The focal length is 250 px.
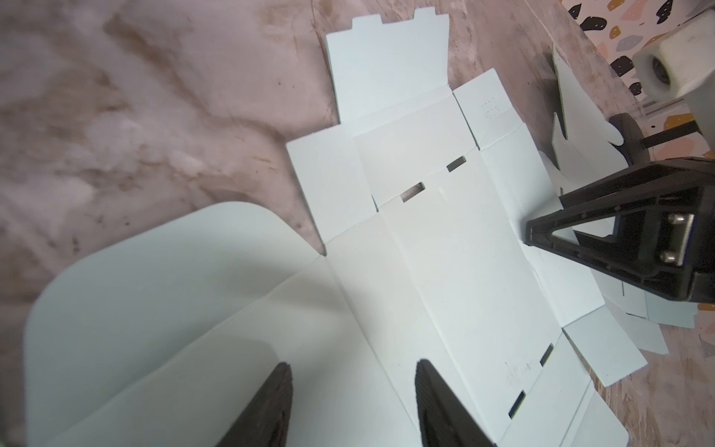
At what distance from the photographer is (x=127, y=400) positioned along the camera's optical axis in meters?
0.08

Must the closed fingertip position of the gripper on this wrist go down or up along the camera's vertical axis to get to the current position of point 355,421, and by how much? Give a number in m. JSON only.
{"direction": "down", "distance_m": 0.026}

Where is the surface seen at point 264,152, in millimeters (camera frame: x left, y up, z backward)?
(40, 34, -113)

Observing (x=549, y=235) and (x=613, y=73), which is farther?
(x=613, y=73)

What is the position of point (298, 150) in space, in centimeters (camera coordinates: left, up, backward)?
(2.6, 3.8, -12.0)

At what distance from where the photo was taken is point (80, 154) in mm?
82

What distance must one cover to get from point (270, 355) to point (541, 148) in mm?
306

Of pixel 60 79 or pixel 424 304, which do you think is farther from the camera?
pixel 424 304

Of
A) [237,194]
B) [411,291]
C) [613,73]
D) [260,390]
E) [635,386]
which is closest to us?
[260,390]

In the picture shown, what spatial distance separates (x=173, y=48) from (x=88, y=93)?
0.03 meters

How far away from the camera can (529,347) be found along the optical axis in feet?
0.59

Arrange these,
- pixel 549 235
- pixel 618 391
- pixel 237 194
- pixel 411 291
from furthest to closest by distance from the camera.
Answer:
1. pixel 618 391
2. pixel 549 235
3. pixel 411 291
4. pixel 237 194

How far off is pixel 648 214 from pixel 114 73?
269 millimetres

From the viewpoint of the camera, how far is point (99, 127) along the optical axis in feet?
0.28

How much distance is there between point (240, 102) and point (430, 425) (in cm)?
13.7

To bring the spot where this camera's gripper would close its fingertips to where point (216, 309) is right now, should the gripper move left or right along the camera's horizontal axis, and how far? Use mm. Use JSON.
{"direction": "left", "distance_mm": 49}

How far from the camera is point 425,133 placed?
16.5 cm

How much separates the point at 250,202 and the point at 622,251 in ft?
0.75

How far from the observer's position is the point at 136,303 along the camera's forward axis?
80 millimetres

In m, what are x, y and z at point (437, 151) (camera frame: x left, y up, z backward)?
(-0.056, 0.052, -0.167)

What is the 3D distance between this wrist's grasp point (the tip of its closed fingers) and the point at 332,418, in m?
0.03

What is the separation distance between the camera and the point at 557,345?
198mm

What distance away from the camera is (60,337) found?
7.1cm

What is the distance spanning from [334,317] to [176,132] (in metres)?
0.10

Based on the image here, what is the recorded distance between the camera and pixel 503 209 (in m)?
0.19

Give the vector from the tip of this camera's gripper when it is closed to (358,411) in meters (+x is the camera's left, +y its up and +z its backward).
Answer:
(-0.004, -0.023, -0.019)

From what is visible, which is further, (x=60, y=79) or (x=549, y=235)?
(x=549, y=235)
